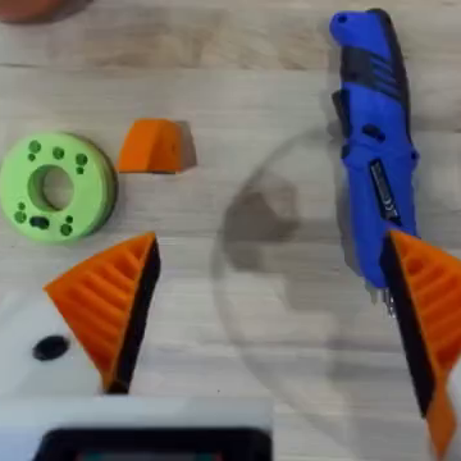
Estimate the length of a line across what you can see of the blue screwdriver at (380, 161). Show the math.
Physical size ≈ 5.4 cm
Edges: (344, 166), (418, 156)
Size in pixels = √((418 - 344)² + (166 - 156)²) = 75 px
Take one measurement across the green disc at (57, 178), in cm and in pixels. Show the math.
Physical size ≈ 8.6 cm
Edges: (57, 133), (57, 242)
Size in pixels = 242 - 133 = 109 px
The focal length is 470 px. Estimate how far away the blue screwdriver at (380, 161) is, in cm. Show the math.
Depth = focal length × physical size / size in pixels = 470 × 5.4 / 75 = 33.8 cm
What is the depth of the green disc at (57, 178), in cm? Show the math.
Depth = focal length × physical size / size in pixels = 470 × 8.6 / 109 = 37.1 cm
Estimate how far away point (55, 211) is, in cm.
38.3
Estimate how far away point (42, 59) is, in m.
0.38
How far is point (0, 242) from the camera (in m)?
0.40
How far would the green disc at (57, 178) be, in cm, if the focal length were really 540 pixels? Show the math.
Depth = focal length × physical size / size in pixels = 540 × 8.6 / 109 = 42.6 cm
